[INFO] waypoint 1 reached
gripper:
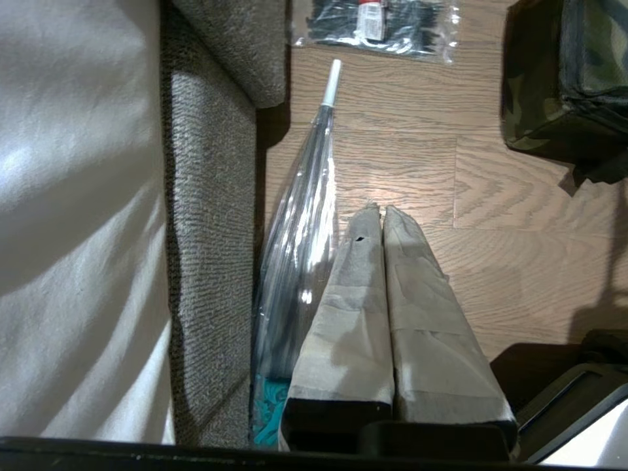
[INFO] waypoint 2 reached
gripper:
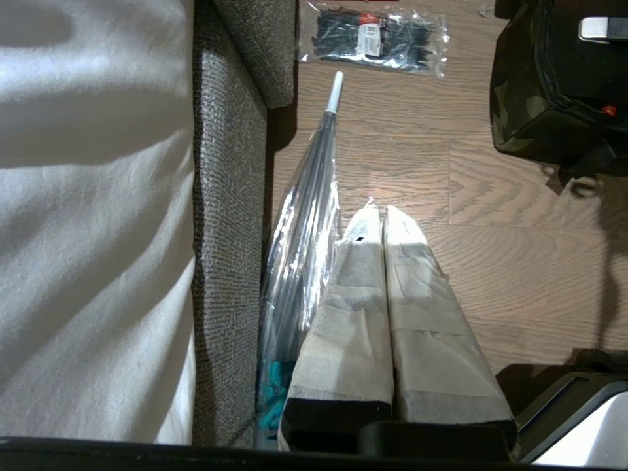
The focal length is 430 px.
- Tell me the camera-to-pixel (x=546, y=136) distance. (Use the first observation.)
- 0.515 meters
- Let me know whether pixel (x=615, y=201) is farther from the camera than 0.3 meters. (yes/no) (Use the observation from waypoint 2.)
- yes
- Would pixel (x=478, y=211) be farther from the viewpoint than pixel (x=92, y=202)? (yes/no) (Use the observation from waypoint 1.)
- yes
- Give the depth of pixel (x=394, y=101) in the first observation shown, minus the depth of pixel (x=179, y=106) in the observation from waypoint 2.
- 0.318 meters
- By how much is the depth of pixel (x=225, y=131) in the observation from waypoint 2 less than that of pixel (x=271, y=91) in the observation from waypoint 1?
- 0.080 meters
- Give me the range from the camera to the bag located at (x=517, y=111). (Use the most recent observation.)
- 0.564 meters
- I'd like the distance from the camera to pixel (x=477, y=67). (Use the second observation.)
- 0.657 meters
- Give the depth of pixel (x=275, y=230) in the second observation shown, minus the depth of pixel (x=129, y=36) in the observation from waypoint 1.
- 0.401 meters
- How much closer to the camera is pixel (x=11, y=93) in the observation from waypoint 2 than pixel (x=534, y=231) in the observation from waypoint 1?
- 0.433 meters
